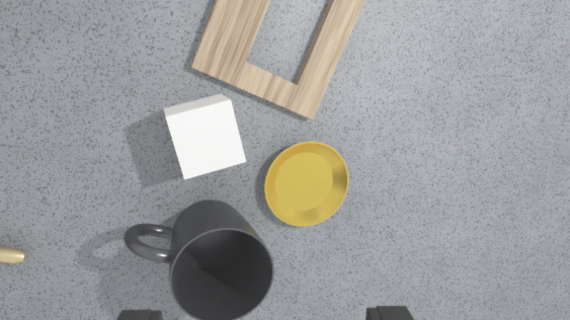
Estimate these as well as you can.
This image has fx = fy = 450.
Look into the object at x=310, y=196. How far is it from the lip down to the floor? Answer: 0.4 in
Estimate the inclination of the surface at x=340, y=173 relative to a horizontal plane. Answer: 42°
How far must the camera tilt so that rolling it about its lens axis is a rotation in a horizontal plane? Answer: 21°
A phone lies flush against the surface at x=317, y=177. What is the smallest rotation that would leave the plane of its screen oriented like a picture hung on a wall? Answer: 90°
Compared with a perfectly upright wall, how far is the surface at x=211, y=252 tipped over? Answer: 90°
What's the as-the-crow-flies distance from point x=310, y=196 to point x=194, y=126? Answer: 5.5 in
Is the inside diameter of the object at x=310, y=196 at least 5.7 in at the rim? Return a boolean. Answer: false
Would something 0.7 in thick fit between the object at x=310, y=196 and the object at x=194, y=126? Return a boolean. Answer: true
